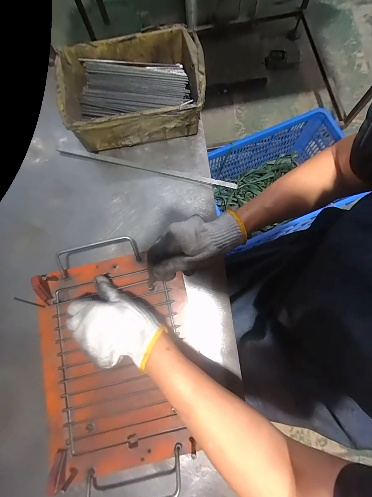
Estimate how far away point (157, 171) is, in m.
0.415
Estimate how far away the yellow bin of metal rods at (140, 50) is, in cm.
41.3
